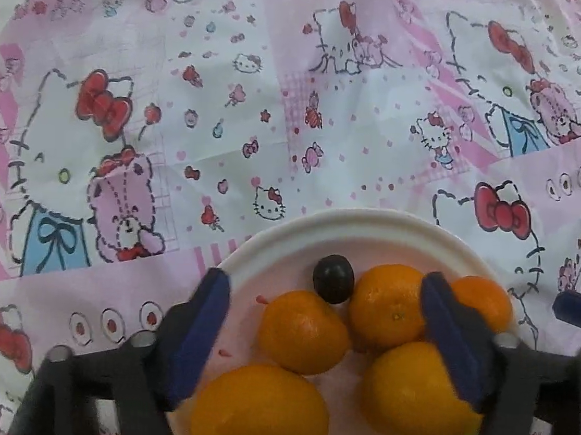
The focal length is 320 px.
Prompt: Determine the physical width of the small dark round fruit.
Response: 2.1 centimetres.

Prompt: Is it the medium orange at (303, 334) or the biggest orange at (259, 421) that's closer to the camera?
Response: The biggest orange.

